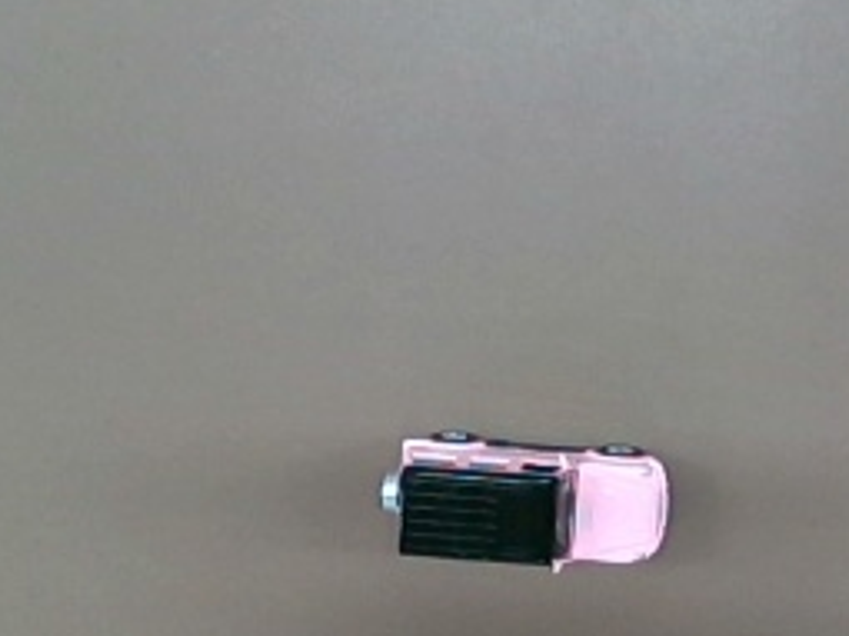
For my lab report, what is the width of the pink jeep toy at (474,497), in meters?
about 0.051 meters

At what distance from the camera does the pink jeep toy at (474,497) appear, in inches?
about 22.7 inches

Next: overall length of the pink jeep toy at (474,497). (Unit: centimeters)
about 13.1 centimeters

